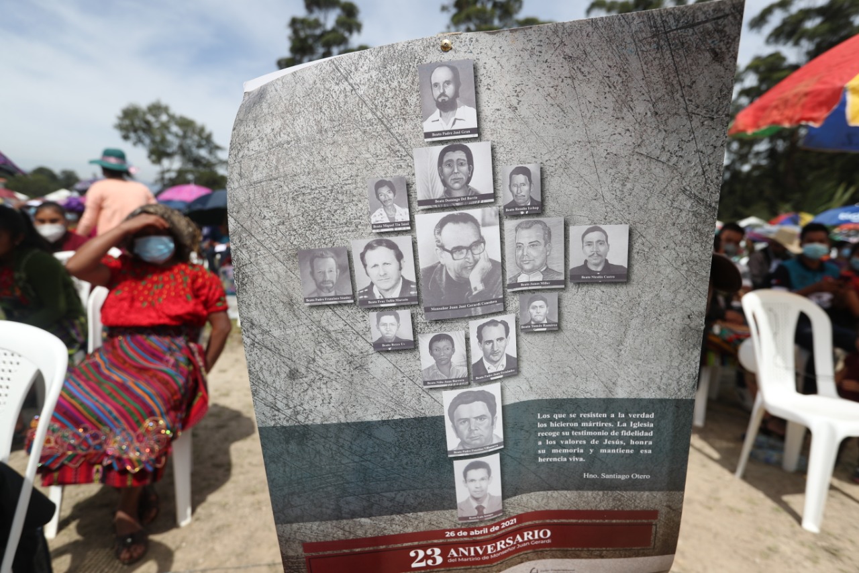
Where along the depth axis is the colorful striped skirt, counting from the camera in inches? 70.0 inches
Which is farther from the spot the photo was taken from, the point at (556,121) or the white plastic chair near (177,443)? the white plastic chair near (177,443)
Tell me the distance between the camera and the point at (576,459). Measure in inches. 43.7 inches
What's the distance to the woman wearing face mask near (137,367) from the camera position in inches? 74.4 inches
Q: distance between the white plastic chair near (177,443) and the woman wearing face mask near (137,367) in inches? 13.9 inches
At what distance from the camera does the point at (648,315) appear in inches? 40.8 inches
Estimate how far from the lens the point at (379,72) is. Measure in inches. 37.8 inches
